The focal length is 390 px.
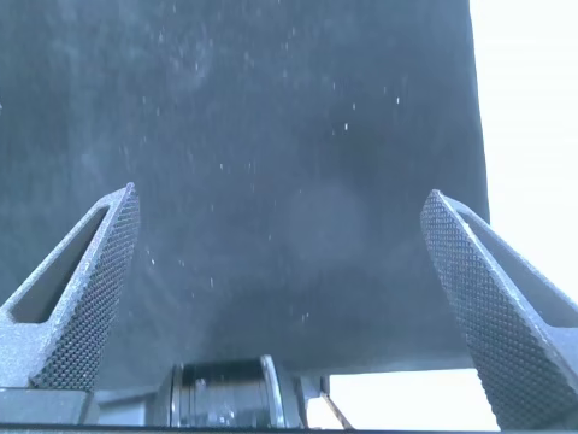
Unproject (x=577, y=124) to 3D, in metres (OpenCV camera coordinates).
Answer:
(0.262, -0.084, 0.382)

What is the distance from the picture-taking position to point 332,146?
1.110 feet

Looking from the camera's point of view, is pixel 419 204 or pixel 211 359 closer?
pixel 211 359

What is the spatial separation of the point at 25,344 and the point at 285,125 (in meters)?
0.285

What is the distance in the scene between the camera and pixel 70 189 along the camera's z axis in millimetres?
295

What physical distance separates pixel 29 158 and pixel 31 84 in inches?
2.38

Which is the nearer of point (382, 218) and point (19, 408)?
point (19, 408)

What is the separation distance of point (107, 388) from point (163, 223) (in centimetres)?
13.5

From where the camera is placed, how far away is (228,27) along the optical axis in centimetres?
33.0

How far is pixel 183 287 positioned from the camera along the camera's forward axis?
30.5 cm

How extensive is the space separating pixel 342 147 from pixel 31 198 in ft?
0.840

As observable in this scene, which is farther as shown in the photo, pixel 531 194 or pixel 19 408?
pixel 531 194

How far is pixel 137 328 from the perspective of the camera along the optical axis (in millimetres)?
296

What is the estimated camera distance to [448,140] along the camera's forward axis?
35.8 centimetres

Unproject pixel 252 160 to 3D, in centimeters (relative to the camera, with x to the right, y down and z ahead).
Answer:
(-3.1, -4.6, 32.5)

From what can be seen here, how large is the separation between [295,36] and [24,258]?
11.33 inches

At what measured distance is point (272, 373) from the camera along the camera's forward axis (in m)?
0.227

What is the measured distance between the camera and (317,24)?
345 millimetres

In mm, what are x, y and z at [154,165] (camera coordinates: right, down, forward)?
(-109, -42, 309)

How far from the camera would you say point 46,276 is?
8.5 centimetres

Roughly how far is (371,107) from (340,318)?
7.15 inches

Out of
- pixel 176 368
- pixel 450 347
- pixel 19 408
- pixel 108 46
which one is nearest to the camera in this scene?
pixel 19 408

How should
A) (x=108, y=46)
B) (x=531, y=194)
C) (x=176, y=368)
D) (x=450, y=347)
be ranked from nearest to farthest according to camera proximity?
(x=176, y=368), (x=108, y=46), (x=450, y=347), (x=531, y=194)
